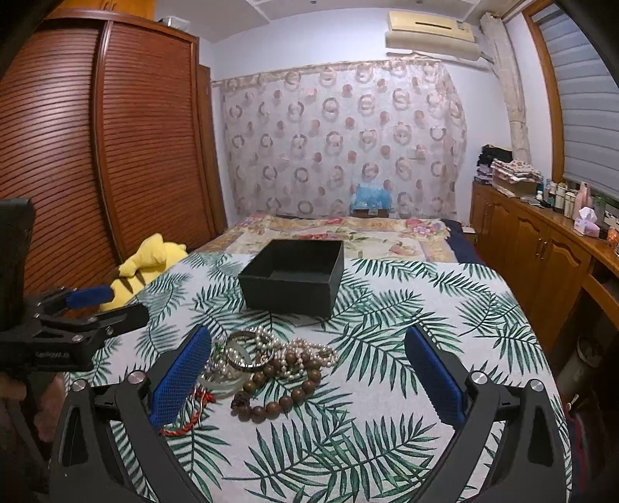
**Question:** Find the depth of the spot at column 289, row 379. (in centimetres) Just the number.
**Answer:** 22.8

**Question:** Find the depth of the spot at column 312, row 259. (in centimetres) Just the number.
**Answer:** 41.0

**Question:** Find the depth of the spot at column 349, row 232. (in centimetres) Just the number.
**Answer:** 136.3

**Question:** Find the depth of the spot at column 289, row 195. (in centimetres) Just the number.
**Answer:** 226.6

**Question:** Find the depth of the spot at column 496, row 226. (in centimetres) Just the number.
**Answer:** 137.9

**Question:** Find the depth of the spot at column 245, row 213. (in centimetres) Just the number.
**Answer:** 246.7

